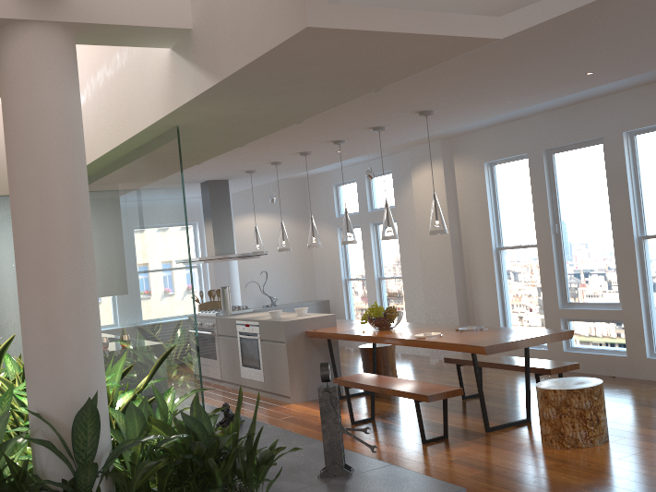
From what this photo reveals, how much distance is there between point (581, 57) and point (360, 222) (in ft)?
23.3

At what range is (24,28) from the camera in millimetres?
3501

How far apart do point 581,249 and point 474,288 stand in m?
1.75

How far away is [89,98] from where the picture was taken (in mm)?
5701

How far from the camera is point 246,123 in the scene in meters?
4.73

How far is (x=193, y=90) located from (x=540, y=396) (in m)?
3.28

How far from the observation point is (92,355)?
358 cm

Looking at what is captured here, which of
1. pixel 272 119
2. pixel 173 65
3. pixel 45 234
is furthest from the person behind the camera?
pixel 272 119

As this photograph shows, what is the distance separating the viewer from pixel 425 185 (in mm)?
10195

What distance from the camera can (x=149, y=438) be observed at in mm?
3459

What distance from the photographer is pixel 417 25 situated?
3051mm

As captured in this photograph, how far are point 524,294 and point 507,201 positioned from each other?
41.9 inches

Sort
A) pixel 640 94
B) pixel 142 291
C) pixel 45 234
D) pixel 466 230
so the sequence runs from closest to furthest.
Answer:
pixel 45 234, pixel 142 291, pixel 640 94, pixel 466 230

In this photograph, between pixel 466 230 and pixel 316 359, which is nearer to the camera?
pixel 316 359

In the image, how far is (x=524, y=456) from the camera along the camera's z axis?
5.43 m

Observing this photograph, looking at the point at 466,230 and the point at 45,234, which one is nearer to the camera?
the point at 45,234

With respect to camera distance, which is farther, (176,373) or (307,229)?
(307,229)

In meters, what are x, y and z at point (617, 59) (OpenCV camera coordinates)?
(1.85, -1.19, 5.12)

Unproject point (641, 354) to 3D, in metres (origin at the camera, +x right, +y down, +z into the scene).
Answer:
(2.95, 1.02, 7.58)

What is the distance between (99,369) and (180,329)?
1210 millimetres

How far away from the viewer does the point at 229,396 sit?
30.1 feet

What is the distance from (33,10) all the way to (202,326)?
722 cm

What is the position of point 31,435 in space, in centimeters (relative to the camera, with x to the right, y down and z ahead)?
(-125, 80, 356)
